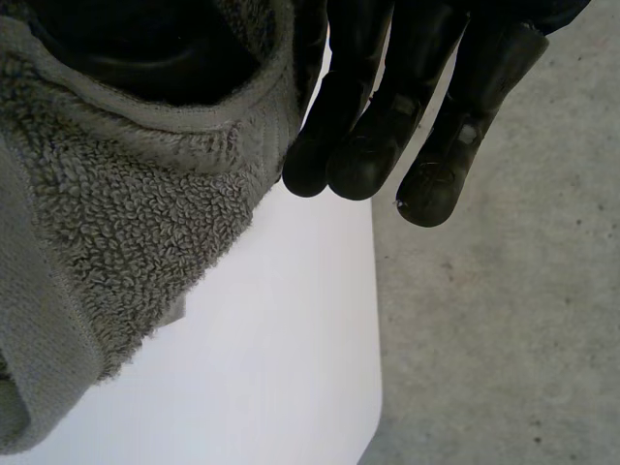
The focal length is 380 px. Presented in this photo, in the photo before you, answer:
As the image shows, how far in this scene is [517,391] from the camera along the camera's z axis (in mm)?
507

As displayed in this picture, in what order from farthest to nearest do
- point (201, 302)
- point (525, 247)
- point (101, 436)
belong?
point (525, 247) → point (201, 302) → point (101, 436)

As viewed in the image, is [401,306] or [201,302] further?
[401,306]

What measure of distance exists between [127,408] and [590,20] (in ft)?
1.96

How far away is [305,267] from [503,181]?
29.8 cm

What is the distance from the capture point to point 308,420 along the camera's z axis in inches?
15.10

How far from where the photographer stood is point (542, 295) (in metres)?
0.48

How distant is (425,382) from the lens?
0.56 m

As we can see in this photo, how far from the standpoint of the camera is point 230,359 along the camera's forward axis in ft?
0.92

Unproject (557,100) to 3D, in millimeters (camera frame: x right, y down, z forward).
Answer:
(307, -158, 462)

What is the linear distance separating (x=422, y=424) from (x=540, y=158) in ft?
1.35

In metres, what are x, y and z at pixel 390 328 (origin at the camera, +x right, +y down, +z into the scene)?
(0.129, 0.152, 0.583)

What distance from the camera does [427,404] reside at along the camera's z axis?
565mm

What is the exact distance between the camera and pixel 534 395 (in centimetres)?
49.8

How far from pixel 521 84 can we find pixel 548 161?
103 mm

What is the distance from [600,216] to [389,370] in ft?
1.15

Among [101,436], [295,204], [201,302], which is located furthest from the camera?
[295,204]

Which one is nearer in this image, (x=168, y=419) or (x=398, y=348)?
(x=168, y=419)

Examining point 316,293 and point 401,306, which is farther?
point 401,306

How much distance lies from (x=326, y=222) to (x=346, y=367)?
0.19 metres

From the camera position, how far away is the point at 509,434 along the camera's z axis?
51.5 cm

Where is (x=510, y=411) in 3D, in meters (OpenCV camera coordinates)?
(0.276, 0.247, 0.513)

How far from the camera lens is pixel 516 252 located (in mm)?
495
